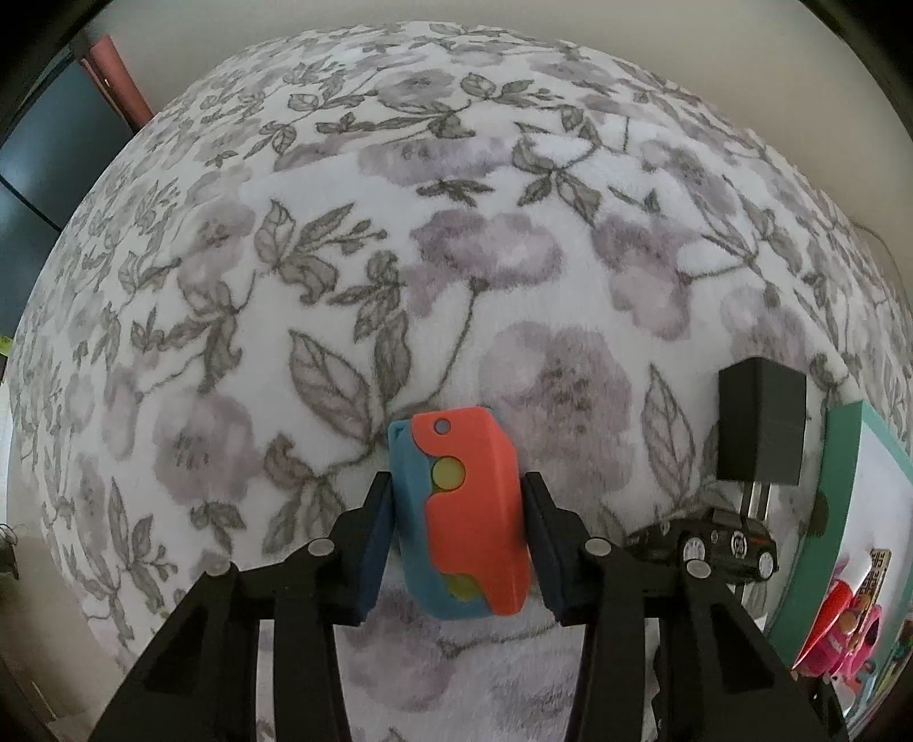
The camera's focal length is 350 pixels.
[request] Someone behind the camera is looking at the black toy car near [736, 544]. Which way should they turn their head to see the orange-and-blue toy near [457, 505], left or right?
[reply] Left.
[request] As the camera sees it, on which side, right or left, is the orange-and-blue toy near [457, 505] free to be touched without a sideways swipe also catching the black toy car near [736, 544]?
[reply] Left.
